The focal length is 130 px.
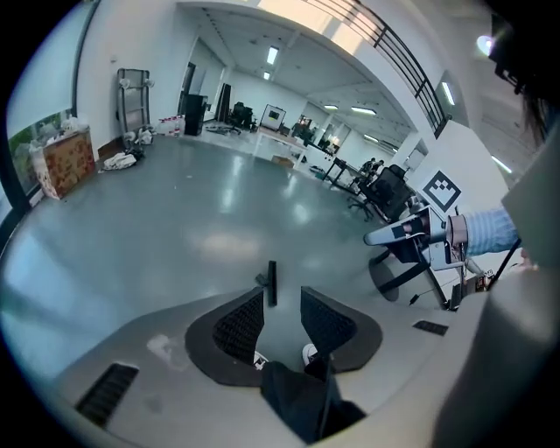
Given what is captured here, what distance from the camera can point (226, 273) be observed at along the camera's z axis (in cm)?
68.8

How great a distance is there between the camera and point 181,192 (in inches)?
37.07

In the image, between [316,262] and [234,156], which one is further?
[234,156]

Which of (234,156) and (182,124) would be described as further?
(182,124)

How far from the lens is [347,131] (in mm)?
6632

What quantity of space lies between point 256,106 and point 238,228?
7.271 m

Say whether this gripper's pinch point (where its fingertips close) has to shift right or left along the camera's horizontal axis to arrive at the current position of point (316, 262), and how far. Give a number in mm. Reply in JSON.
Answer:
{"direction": "right", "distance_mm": 240}

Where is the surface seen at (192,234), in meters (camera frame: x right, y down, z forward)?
(-0.606, 0.069, 0.754)

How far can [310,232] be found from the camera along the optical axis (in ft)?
4.172

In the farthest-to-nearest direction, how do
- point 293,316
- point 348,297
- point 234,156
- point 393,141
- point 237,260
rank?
point 393,141
point 234,156
point 348,297
point 237,260
point 293,316

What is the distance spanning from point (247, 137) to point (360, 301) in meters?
5.359

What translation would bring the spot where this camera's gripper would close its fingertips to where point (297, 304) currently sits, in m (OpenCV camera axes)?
(0.067, 0.438, 0.612)

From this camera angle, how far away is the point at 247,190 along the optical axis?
135.0cm

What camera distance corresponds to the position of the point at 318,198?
6.486ft

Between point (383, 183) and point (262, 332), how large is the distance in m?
2.889

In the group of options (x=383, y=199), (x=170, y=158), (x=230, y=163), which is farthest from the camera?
(x=383, y=199)

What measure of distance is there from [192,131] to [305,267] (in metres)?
3.986

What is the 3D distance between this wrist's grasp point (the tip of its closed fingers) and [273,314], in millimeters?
688

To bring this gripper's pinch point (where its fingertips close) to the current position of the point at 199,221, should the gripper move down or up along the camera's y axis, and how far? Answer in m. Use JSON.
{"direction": "up", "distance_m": 0.065}

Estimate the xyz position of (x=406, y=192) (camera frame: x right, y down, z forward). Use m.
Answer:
(2.376, -0.619, 2.025)

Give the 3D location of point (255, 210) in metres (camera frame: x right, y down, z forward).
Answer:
(-0.266, -0.118, 1.174)

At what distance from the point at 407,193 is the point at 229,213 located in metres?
3.063

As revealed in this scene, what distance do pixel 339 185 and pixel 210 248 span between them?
3.045 metres

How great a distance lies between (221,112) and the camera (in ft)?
15.115

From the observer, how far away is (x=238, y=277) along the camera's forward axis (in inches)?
27.62

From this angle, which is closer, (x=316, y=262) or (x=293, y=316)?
(x=293, y=316)

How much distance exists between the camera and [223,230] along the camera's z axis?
0.881 m
